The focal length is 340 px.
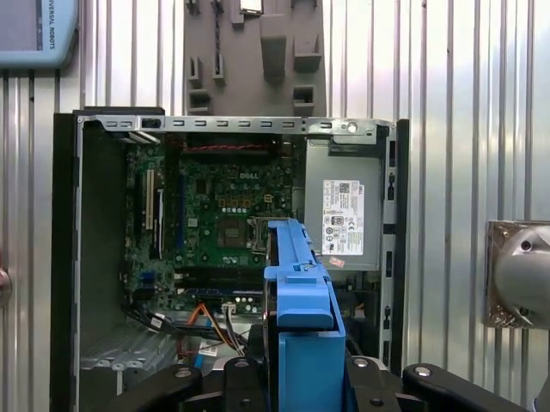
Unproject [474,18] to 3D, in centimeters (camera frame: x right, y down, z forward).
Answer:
(30.6, -29.1, 51.1)

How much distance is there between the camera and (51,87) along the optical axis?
1.707 feet

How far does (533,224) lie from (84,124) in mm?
611

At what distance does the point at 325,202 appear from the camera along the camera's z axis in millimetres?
354

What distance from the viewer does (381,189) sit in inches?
13.79

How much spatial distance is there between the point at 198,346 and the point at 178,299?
7.5 centimetres

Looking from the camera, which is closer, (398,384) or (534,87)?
(398,384)

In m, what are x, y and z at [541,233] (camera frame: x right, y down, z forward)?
(0.378, 0.033, 0.474)

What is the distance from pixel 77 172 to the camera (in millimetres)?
347

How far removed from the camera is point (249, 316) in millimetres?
488

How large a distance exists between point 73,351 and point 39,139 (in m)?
0.345

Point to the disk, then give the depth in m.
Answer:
[302, 318], 0.109 m

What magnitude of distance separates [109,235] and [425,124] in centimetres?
47.6

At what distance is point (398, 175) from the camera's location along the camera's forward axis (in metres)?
0.342

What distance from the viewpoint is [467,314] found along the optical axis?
0.515 metres

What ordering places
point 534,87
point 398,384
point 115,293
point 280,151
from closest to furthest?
1. point 398,384
2. point 280,151
3. point 115,293
4. point 534,87

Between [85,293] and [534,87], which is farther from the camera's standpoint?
[534,87]

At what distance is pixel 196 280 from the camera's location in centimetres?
48.8
